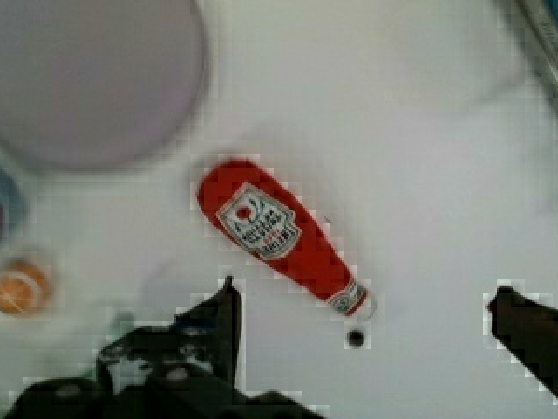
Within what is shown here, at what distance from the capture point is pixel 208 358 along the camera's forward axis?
0.367ft

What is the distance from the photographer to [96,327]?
50.1 cm

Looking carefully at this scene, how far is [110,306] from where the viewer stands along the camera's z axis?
501 millimetres

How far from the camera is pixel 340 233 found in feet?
1.665

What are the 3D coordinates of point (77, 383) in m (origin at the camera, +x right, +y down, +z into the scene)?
(-0.036, 0.031, 0.096)

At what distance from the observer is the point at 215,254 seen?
505 mm

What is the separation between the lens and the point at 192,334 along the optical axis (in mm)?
125

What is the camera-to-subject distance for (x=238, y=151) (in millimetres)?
505

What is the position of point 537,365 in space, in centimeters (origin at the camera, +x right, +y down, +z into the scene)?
(7.1, 4.3, 15.2)

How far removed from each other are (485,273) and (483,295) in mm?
21

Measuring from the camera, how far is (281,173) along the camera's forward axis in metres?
0.506

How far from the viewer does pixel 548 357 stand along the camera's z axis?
0.475ft

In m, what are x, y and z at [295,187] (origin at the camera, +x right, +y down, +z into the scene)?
(0.016, -0.021, 0.507)
